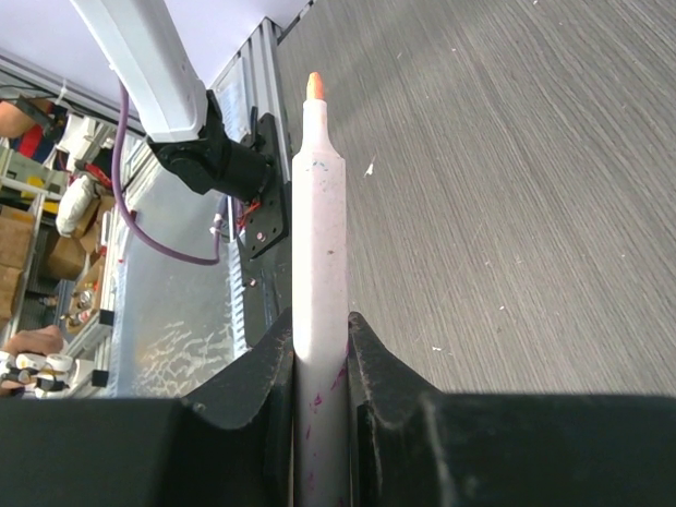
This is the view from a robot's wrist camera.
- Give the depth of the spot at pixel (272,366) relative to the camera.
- 95 millimetres
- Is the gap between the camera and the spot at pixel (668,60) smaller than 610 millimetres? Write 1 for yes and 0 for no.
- 1
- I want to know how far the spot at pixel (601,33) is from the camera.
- 319 millimetres
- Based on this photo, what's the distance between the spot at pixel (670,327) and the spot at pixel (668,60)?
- 160 millimetres
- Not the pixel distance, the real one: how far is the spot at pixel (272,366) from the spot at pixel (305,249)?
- 27 millimetres
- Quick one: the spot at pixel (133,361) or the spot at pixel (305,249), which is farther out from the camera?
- the spot at pixel (133,361)
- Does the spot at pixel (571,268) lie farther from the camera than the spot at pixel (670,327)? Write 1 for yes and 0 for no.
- 1
